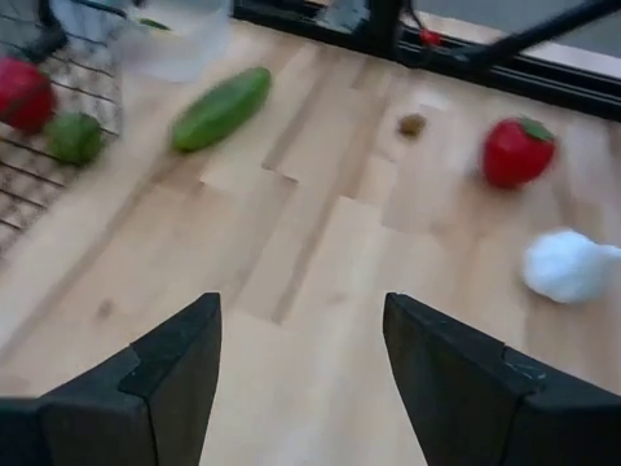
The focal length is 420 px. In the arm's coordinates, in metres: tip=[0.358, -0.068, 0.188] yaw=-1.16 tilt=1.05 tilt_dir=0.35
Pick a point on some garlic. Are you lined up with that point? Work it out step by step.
Garlic: pixel (568, 263)
Going straight down, the gripper lands: below the picture
Error right in the picture ~ 0.241 m
Error up in the picture ~ 0.138 m
Picture right, in the arm's axes = (cos(yaw), sin(yaw)) = (cos(-1.16), sin(-1.16)) = (0.399, -0.917)
Picture up, in the arm's axes = (-sin(yaw), cos(yaw)) = (0.917, 0.399)
Move = error right * picture right + error up * picture up = 0.241 * (0.399, -0.917) + 0.138 * (0.917, 0.399) = (0.223, -0.166) m
Goal = tip + move = (0.358, -0.068) + (0.223, -0.166) = (0.581, -0.234) m
Length of the move = sqrt(0.223**2 + (-0.166)**2) = 0.278 m
Lined up (within 0.02 m)? 0.278 >= 0.02, so no
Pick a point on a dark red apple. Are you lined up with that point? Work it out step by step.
Dark red apple: pixel (13, 88)
Going straight down, the gripper lands: below the picture
Error right in the picture ~ -0.237 m
Error up in the picture ~ 0.301 m
Picture right, in the arm's axes = (cos(yaw), sin(yaw)) = (cos(-1.16), sin(-1.16)) = (0.399, -0.917)
Picture up, in the arm's axes = (-sin(yaw), cos(yaw)) = (0.917, 0.399)
Move = error right * picture right + error up * picture up = -0.237 * (0.399, -0.917) + 0.301 * (0.917, 0.399) = (0.181, 0.337) m
Goal = tip + move = (0.358, -0.068) + (0.181, 0.337) = (0.539, 0.269) m
Length of the move = sqrt(0.181**2 + 0.337**2) = 0.383 m
Lined up (within 0.02 m)? 0.383 >= 0.02, so no
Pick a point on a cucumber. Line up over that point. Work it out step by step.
Cucumber: pixel (229, 104)
Going straight down, the gripper lands: below the picture
Error right in the picture ~ -0.035 m
Error up in the picture ~ 0.330 m
Picture right, in the arm's axes = (cos(yaw), sin(yaw)) = (cos(-1.16), sin(-1.16)) = (0.399, -0.917)
Picture up, in the arm's axes = (-sin(yaw), cos(yaw)) = (0.917, 0.399)
Move = error right * picture right + error up * picture up = -0.035 * (0.399, -0.917) + 0.330 * (0.917, 0.399) = (0.289, 0.164) m
Goal = tip + move = (0.358, -0.068) + (0.289, 0.164) = (0.647, 0.096) m
Length of the move = sqrt(0.289**2 + 0.164**2) = 0.332 m
Lined up before the move (within 0.02 m)? 0.332 >= 0.02, so no
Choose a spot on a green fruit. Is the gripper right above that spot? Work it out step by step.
Green fruit: pixel (74, 131)
Going straight down, the gripper lands: below the picture
Error right in the picture ~ -0.175 m
Error up in the picture ~ 0.267 m
Picture right, in the arm's axes = (cos(yaw), sin(yaw)) = (cos(-1.16), sin(-1.16)) = (0.399, -0.917)
Picture up, in the arm's axes = (-sin(yaw), cos(yaw)) = (0.917, 0.399)
Move = error right * picture right + error up * picture up = -0.175 * (0.399, -0.917) + 0.267 * (0.917, 0.399) = (0.175, 0.267) m
Goal = tip + move = (0.358, -0.068) + (0.175, 0.267) = (0.533, 0.199) m
Length of the move = sqrt(0.175**2 + 0.267**2) = 0.319 m
Lined up (within 0.02 m)? 0.319 >= 0.02, so no
